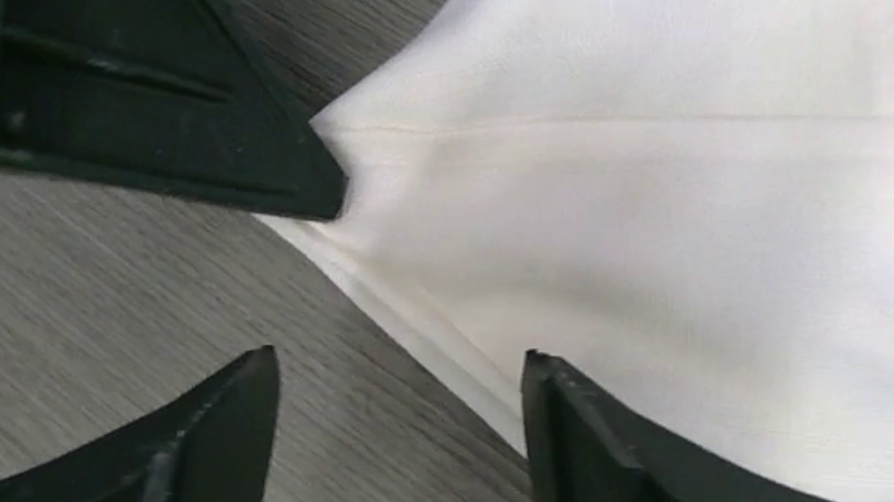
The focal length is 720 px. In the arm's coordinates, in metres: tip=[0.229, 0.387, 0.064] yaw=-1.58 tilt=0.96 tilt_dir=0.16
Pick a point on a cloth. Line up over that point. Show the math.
Cloth: at (679, 152)
Going straight down, the gripper lands at: (437, 367)
Offset right in the picture: about 0.061 m
Offset up in the picture: about 0.054 m
Picture right, in the arm's axes = (cos(yaw), sin(yaw)) = (cos(-1.58), sin(-1.58)) = (-0.009, -1.000)
Picture up, in the arm's axes = (-sin(yaw), cos(yaw)) = (1.000, -0.009)
Move = offset right * picture right + offset up * picture up = 0.061 * (-0.009, -1.000) + 0.054 * (1.000, -0.009) = (0.053, -0.061) m
Goal = tip + move = (0.229, 0.387) + (0.053, -0.061) = (0.282, 0.326) m
Distance to move = sqrt(0.053^2 + (-0.061)^2) = 0.081 m
Lined up to begin with (within 0.02 m)? 0.081 >= 0.02, so no
